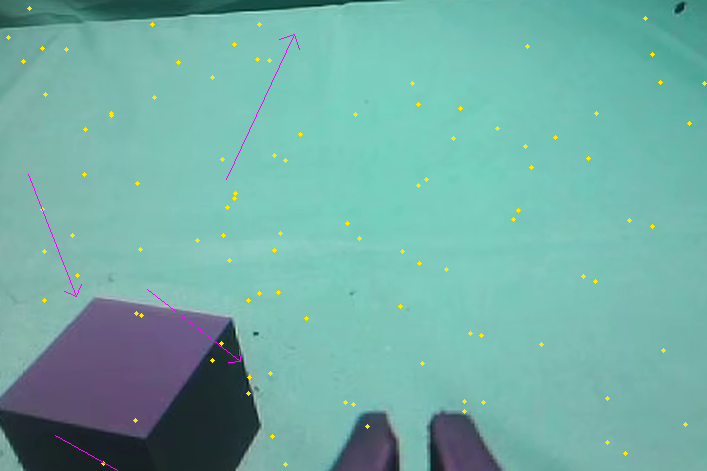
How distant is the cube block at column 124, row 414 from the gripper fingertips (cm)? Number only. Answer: 14.9
